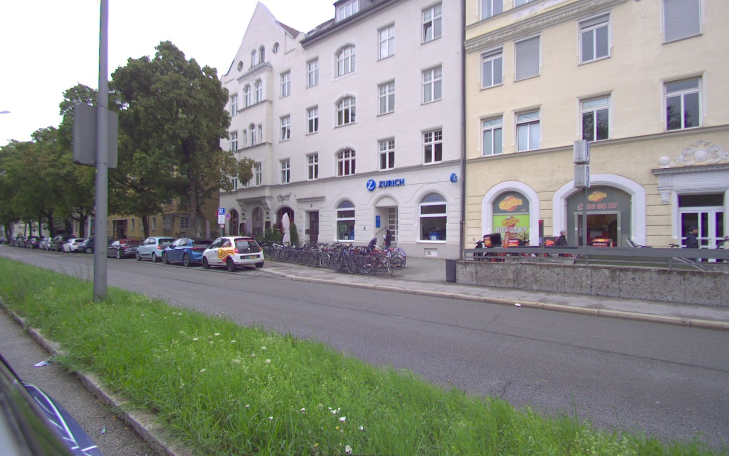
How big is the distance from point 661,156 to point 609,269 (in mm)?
9183

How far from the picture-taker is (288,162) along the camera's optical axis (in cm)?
3064

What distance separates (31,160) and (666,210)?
54.6 m

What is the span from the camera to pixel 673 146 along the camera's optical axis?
14.7 meters

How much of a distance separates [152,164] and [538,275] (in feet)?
76.5

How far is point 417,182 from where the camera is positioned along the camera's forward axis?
73.3ft

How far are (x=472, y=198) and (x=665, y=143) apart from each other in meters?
8.16

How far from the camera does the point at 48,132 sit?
3997cm

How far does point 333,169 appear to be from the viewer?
88.6 ft

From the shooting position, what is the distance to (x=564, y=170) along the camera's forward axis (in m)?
17.2

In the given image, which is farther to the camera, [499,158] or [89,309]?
[499,158]

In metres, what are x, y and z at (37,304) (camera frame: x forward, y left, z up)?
(6.60, 5.61, -1.32)

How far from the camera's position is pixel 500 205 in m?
19.2

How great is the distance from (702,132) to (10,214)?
103420mm

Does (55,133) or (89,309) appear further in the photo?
(55,133)

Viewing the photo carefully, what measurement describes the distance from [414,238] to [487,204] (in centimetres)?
470

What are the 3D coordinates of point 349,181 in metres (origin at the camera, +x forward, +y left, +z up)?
(25.91, 0.64, 3.02)

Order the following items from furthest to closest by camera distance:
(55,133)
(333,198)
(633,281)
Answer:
1. (55,133)
2. (333,198)
3. (633,281)

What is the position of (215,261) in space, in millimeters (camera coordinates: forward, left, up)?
(18095, 6866, -1627)

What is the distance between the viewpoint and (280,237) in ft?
92.3

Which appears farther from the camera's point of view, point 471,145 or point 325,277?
point 471,145

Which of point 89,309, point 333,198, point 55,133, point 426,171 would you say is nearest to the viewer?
point 89,309

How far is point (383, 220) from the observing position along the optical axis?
25.2 meters
